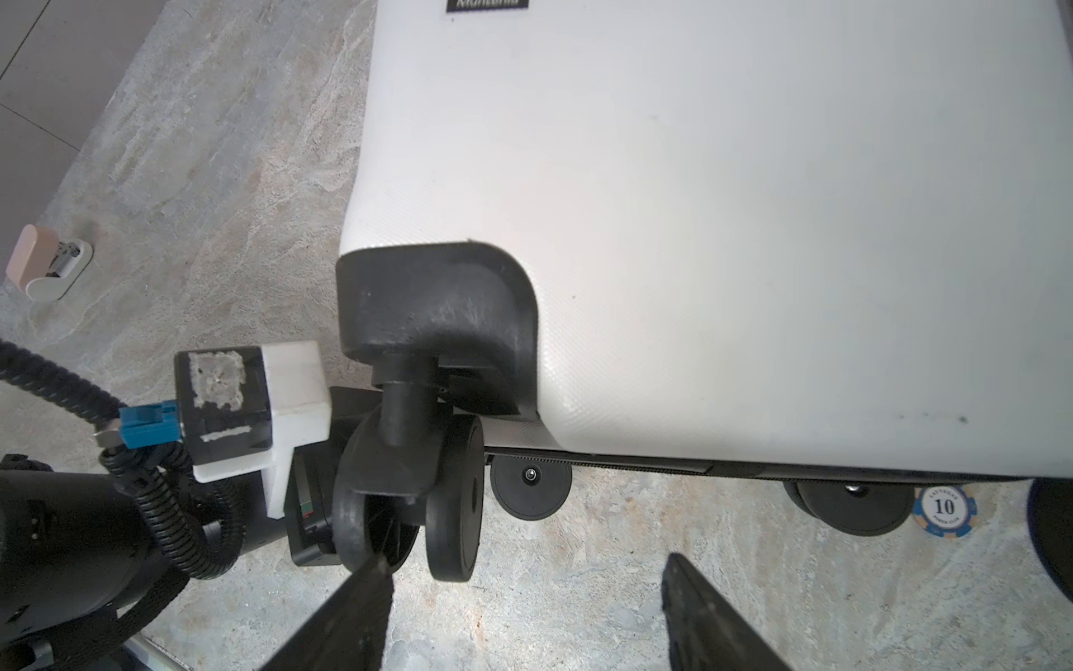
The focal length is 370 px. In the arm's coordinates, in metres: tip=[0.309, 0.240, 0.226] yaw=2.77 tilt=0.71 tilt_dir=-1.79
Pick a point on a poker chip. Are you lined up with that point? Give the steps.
Poker chip: pixel (943, 512)
Spot straight below the gripper: (549, 493)
Offset right in the image ≈ 0.280 m
Offset up in the image ≈ -0.011 m
Image right, in the arm's axes = (cos(yaw), sin(yaw)) = (cos(2.77), sin(2.77)) = (-0.932, 0.363)
Image up, in the arm's axes = (-sin(yaw), cos(yaw)) = (-0.363, -0.932)
Move = offset right · image right + offset up · image up = 0.280 · (-0.932, 0.363) + (-0.011) · (-0.363, -0.932) = (-0.257, 0.112) m
Target = tip + move = (0.309, 0.240) + (-0.257, 0.112) = (0.052, 0.352) m
Length of the move = √((-0.257)² + 0.112²) = 0.280 m
Lined up (within 0.02 m)? 0.280 ≥ 0.02, so no
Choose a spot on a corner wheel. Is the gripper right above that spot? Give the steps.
Corner wheel: pixel (406, 494)
Spot straight below the gripper: (549, 493)
Offset right in the image ≈ -0.033 m
Offset up in the image ≈ 0.017 m
Image right, in the arm's axes = (cos(yaw), sin(yaw)) = (cos(2.77), sin(2.77)) = (-0.932, 0.363)
Image up, in the arm's axes = (-sin(yaw), cos(yaw)) = (-0.363, -0.932)
Move = offset right · image right + offset up · image up = -0.033 · (-0.932, 0.363) + 0.017 · (-0.363, -0.932) = (0.025, -0.028) m
Target = tip + move = (0.309, 0.240) + (0.025, -0.028) = (0.334, 0.212) m
Length of the move = √(0.025² + (-0.028)²) = 0.038 m
Lined up (within 0.02 m)? 0.038 ≥ 0.02, so no
